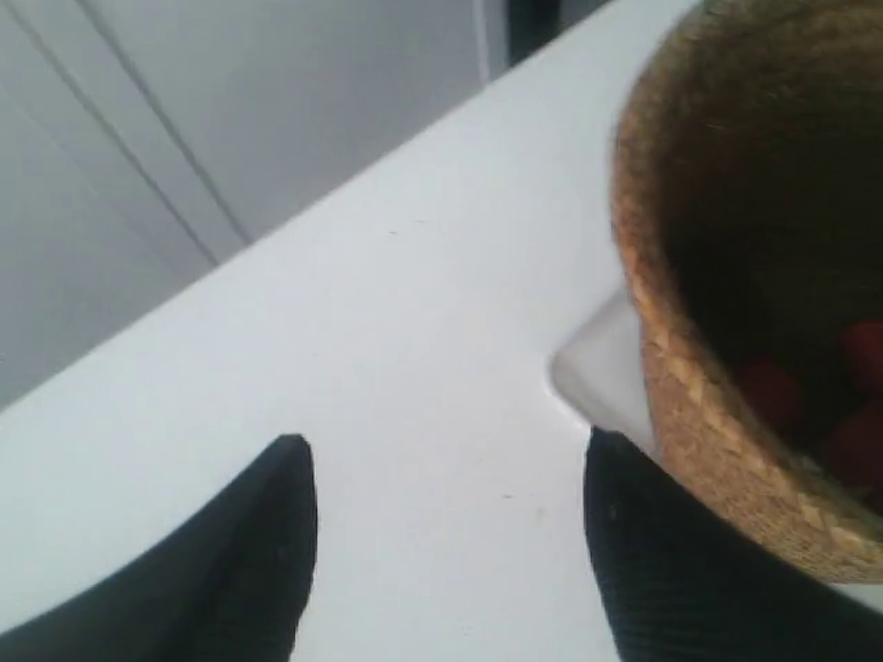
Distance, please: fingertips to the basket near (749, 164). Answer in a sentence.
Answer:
I estimate 12.7 inches.
